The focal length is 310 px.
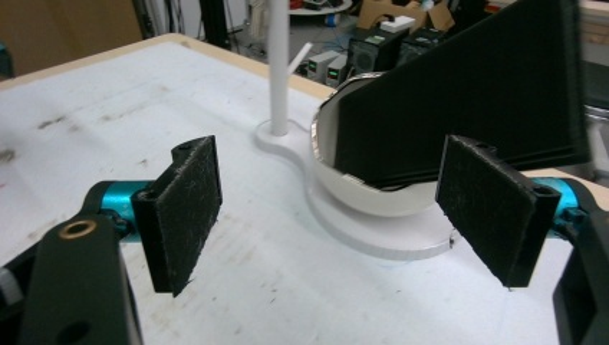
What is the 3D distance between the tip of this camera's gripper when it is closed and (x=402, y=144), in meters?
0.13

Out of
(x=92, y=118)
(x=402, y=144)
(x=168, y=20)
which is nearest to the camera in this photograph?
(x=402, y=144)

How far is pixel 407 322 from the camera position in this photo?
22.8cm

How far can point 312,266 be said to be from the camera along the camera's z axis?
26.0 cm

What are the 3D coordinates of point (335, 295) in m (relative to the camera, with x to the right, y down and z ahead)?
(0.024, 0.096, 0.242)

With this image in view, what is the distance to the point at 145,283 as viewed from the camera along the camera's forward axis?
9.62 inches

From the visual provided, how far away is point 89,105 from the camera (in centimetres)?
43.8

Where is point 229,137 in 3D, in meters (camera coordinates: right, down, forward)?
(-0.094, -0.043, 0.391)

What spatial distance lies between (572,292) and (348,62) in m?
1.62

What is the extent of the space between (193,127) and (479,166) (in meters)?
0.38

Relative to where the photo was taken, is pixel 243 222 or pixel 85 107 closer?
pixel 243 222

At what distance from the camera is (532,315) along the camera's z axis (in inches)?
9.22

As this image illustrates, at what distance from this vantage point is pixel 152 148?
1.215ft

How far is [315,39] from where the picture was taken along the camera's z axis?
246.9 cm

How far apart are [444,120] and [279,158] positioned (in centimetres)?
20.2

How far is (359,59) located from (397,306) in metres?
1.46

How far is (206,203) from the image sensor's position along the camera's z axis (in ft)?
0.32

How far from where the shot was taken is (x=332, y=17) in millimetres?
2684

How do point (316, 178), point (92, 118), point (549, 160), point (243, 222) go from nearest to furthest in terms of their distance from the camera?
point (549, 160) → point (243, 222) → point (316, 178) → point (92, 118)

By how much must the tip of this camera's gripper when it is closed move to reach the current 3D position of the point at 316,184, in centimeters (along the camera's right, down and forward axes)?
(0.4, 0.6, 20.1)

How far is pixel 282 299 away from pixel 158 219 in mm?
191

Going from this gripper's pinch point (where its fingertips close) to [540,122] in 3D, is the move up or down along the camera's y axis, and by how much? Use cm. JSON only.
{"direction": "up", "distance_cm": 3.1}

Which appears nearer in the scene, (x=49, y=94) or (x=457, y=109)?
(x=457, y=109)

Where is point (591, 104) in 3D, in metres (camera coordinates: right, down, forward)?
(0.705, -0.167, 0.762)

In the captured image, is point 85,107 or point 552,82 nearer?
point 552,82

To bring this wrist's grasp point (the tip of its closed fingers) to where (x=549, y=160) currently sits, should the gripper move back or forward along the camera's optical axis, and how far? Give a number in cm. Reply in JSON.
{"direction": "forward", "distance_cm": 3.5}

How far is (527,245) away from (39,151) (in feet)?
1.51
